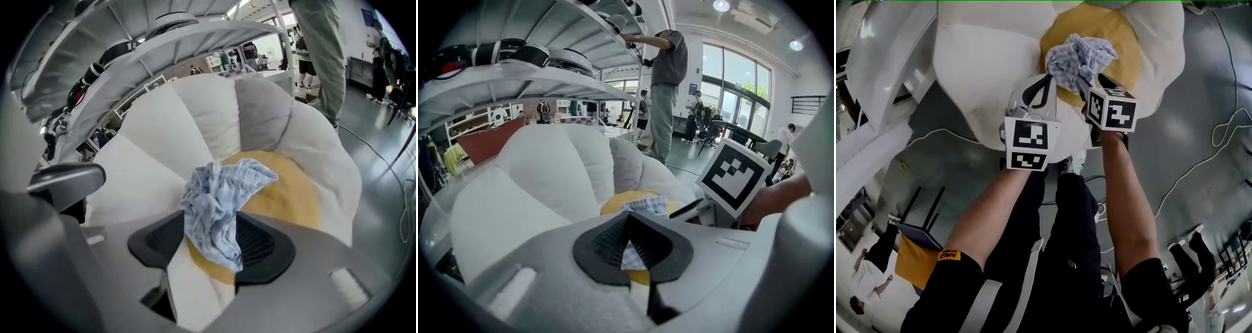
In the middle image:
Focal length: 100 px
Looking at the person at (668,85) and the point at (689,180), what sits nearer the lens is the person at (668,85).
The camera's distance to the point at (643,253) comes out to 72 mm.
As far as I can tell, the point at (682,190) is 476 mm from the camera.
The straight-line distance between the point at (716,129) and the person at (668,85) is 2981 mm.
Relative to the camera, the point at (579,98) sits at a depth of 877 mm.
